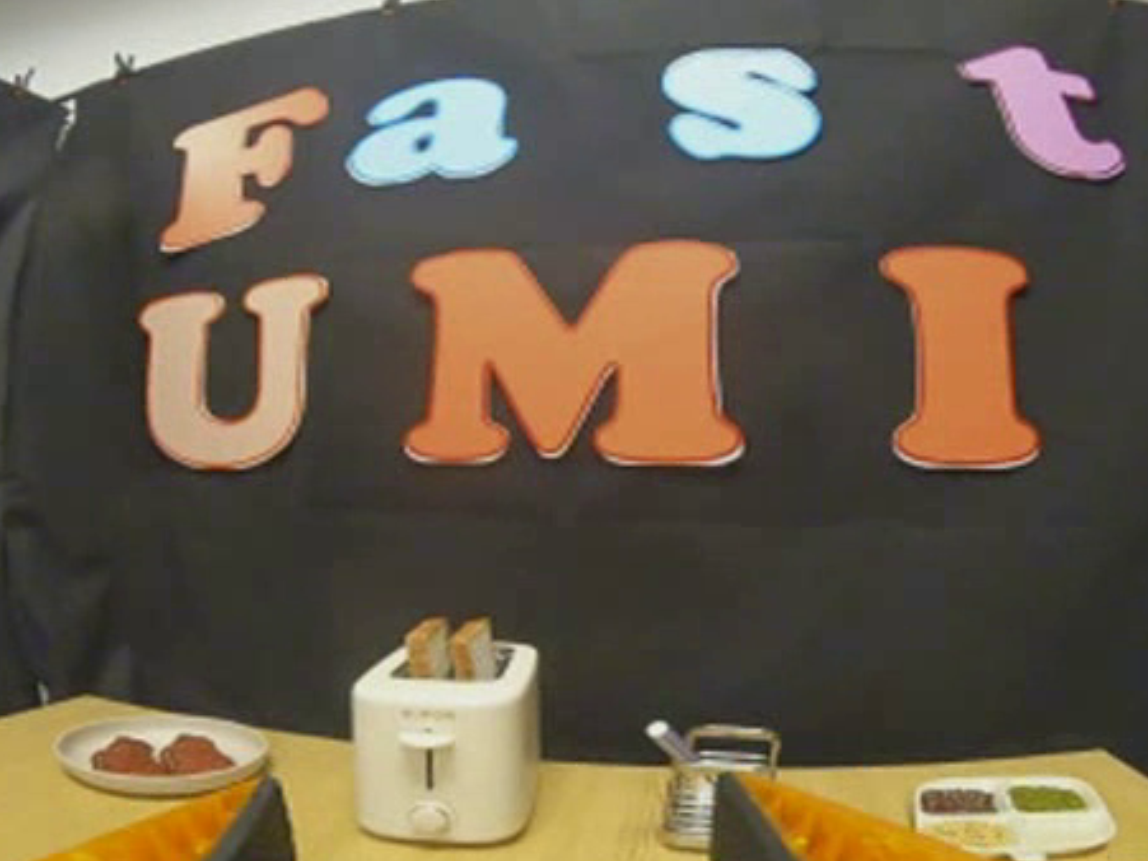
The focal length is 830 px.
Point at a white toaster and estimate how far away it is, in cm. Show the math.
Pixel: (449, 737)
Opposite edges: (355, 744), (538, 740)
Size in the image = sqrt((538 - 355)**2 + (744 - 740)**2) = 183 px
True size ~ 14.4 cm
Depth = focal length * true size / size in the image = 830 * 14.4 / 183 = 65.3 cm
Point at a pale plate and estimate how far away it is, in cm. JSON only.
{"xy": [156, 729], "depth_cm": 89.3}
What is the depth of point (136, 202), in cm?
113.3
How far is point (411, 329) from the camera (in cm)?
99.2
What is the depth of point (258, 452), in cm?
106.7
